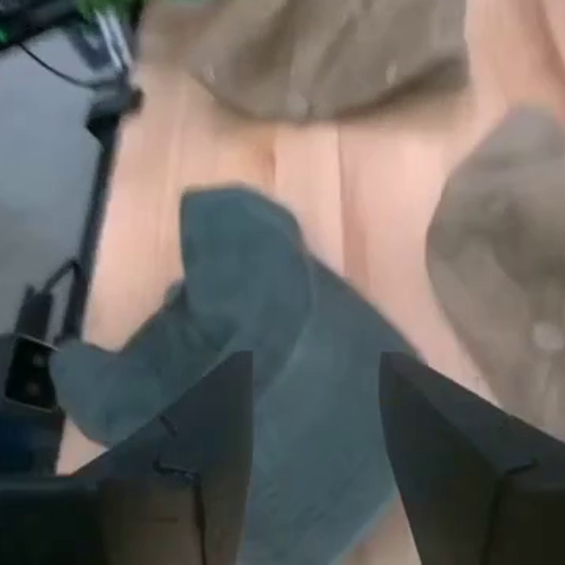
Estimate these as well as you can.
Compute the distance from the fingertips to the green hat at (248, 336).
5.7 inches
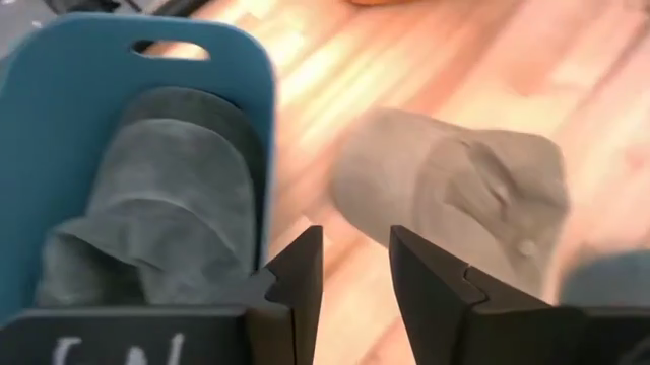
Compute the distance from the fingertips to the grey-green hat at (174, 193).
7.1 inches
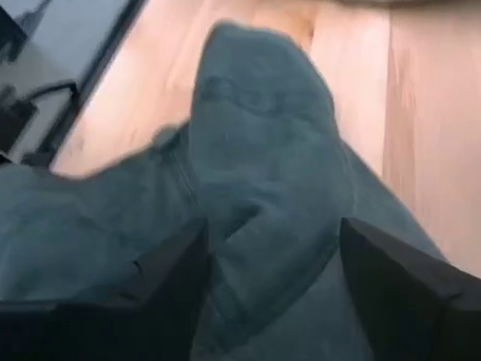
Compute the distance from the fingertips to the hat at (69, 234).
3.1 inches
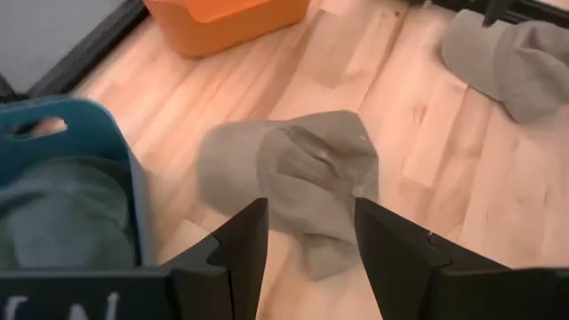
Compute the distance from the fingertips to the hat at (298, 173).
8.9 inches
